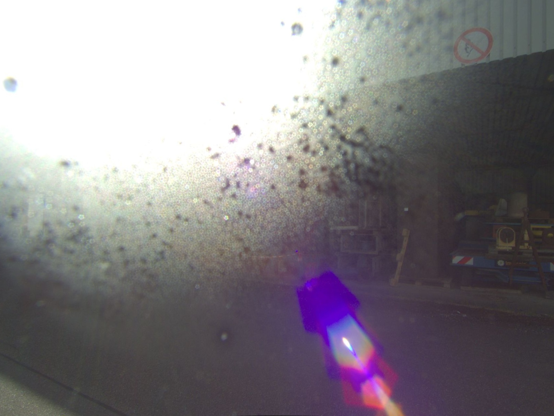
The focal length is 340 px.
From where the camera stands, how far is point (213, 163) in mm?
21252

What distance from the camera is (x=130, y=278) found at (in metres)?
7.92

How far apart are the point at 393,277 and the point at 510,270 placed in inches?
82.7

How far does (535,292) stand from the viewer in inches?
265

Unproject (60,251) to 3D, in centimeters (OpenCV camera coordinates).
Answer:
(-759, 145, 1181)

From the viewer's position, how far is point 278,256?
8.59 metres

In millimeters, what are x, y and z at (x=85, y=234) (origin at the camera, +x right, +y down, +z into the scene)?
(-7088, 933, 12484)

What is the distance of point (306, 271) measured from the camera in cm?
649

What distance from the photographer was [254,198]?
2550 centimetres

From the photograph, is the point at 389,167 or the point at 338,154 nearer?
the point at 338,154

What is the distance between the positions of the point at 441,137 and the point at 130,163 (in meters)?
18.9

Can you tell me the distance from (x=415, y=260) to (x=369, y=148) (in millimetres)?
10129

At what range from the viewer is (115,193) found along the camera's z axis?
49.8 feet

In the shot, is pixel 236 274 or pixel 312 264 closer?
pixel 312 264

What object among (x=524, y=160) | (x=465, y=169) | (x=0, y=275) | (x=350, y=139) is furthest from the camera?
(x=465, y=169)

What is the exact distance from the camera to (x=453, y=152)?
16.1 meters

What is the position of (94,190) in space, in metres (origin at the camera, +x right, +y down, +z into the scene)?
(-8.07, -0.75, 15.02)

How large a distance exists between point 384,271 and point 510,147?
1063 centimetres

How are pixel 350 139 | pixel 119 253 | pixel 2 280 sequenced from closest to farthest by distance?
pixel 2 280
pixel 119 253
pixel 350 139

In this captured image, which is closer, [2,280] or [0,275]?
[2,280]

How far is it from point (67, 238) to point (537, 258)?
40.4 ft

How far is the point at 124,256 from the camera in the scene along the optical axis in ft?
34.4

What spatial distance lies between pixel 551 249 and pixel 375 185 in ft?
47.5
